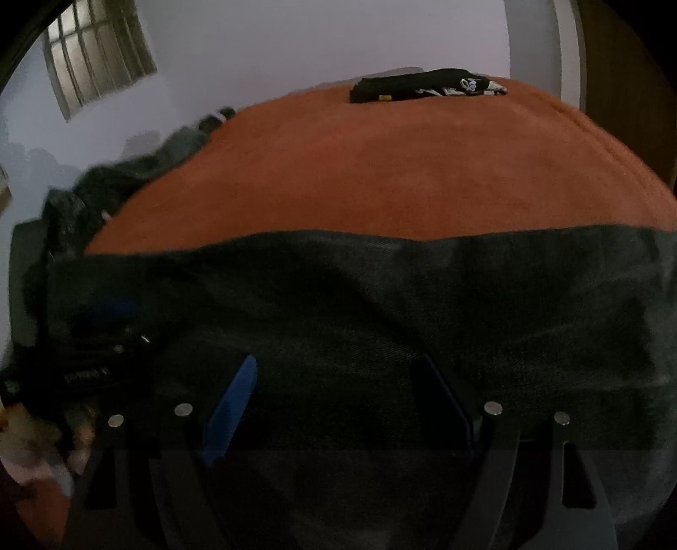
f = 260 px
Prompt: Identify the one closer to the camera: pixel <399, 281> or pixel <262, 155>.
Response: pixel <399, 281>

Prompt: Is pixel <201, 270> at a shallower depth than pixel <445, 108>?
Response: yep

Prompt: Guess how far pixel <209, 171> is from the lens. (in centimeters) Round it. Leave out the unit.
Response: 40

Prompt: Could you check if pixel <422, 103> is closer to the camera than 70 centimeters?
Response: yep

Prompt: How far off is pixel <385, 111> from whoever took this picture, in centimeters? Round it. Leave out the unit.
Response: 37

